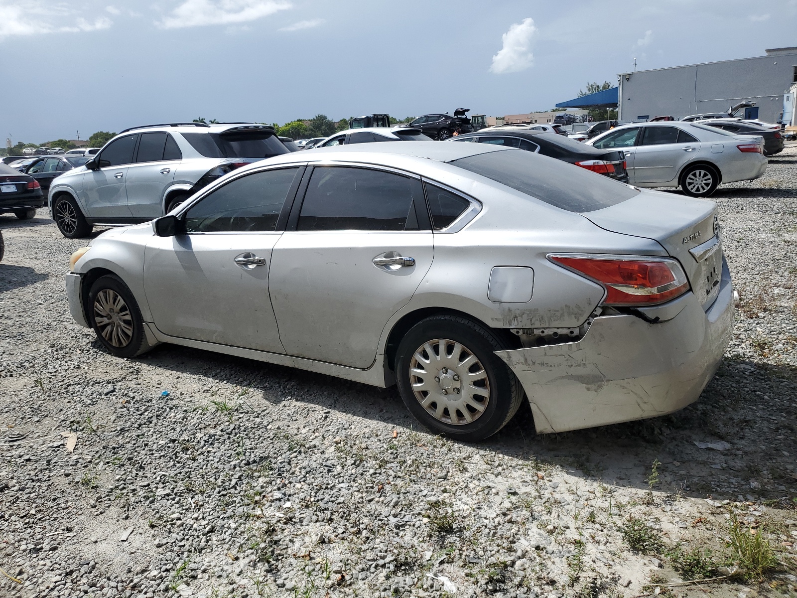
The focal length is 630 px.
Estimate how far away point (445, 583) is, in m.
2.553
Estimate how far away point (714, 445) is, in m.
3.436
